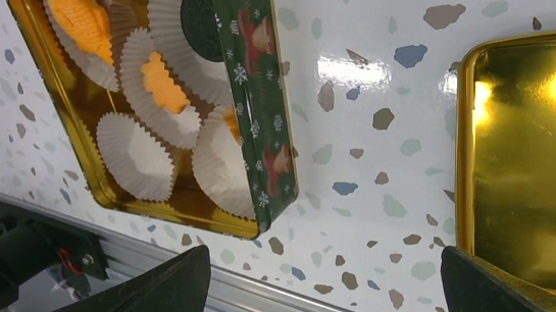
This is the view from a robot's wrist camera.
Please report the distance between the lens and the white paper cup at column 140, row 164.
Around 0.332m
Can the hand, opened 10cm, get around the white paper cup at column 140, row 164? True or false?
True
